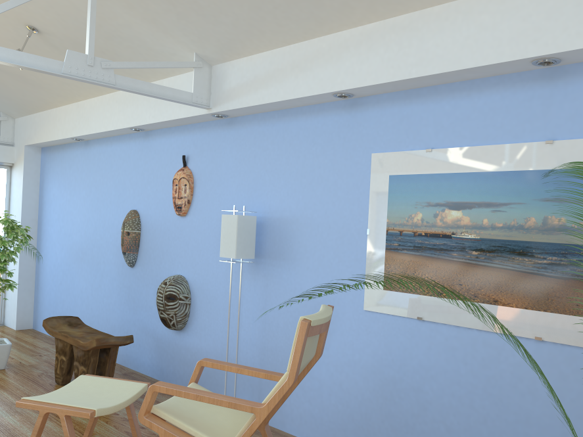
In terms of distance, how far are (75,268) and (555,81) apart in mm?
5088

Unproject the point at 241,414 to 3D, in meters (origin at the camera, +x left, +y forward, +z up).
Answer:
(0.27, 3.14, -1.06)

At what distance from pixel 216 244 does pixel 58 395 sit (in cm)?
172

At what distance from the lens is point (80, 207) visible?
6.20 meters

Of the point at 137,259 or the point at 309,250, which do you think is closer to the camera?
the point at 309,250

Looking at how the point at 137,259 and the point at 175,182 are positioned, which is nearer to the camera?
the point at 175,182

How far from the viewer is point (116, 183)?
5675 millimetres

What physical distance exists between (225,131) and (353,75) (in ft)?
4.67

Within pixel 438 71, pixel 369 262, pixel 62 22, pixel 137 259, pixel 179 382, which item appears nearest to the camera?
pixel 438 71

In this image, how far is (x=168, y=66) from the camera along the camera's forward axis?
13.3ft

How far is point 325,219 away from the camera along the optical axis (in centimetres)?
375

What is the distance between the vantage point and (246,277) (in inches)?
167

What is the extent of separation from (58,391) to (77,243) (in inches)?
127

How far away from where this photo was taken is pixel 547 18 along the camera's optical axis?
8.62ft

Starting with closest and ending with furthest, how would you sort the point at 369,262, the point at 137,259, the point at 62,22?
1. the point at 369,262
2. the point at 62,22
3. the point at 137,259

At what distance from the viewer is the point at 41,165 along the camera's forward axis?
6979 mm

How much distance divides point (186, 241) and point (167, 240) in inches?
10.8

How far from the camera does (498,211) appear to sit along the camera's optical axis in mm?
2935

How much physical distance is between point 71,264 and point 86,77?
3.19 m

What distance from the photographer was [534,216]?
2810 mm

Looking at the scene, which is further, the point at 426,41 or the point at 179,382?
the point at 179,382

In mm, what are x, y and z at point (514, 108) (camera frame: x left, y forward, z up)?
(-1098, 2917, 544)

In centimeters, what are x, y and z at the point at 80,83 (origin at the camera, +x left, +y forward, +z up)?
(197, 542, 126)
